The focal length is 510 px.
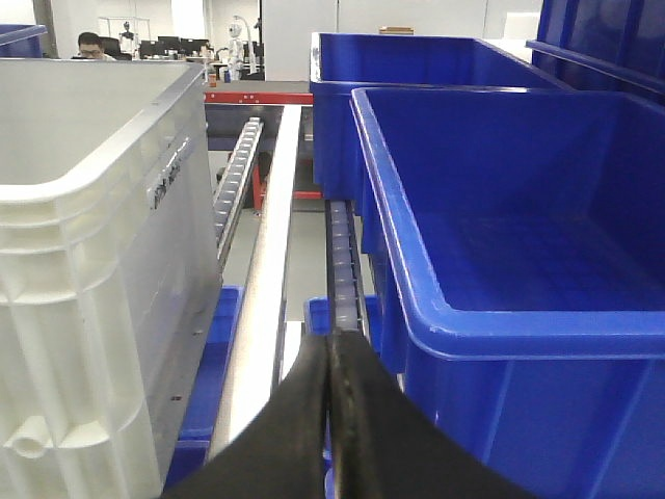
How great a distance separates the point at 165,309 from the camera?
375 millimetres

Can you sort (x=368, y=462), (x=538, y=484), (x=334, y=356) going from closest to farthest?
(x=368, y=462) → (x=334, y=356) → (x=538, y=484)

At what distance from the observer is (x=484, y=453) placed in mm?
262

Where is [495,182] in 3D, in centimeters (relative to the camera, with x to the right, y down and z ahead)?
(21.5, -6.6, 67.7)

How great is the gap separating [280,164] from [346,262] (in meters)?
0.258

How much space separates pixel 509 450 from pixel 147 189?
0.242 m

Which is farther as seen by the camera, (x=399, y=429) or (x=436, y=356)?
(x=436, y=356)

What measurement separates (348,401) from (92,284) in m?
0.186

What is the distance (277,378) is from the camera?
38.7cm

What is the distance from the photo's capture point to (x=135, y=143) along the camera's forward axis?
0.878ft

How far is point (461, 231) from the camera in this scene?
66.2 centimetres

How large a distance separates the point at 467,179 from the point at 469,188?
0.014 meters

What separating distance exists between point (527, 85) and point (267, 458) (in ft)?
2.646

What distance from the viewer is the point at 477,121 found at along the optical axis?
64.0 centimetres

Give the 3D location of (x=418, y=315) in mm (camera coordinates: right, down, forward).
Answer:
(40, 38, 237)

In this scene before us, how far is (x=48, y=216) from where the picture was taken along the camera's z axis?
0.676 feet

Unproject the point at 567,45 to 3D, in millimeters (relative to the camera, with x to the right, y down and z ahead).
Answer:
(415, -330, 912)

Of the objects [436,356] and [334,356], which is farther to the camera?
[436,356]

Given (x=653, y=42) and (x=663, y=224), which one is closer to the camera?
(x=663, y=224)

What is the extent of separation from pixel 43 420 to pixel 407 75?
2.920 ft

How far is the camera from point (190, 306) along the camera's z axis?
0.462 m

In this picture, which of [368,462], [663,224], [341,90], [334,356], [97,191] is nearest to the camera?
[368,462]

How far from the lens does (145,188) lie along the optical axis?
0.966 feet
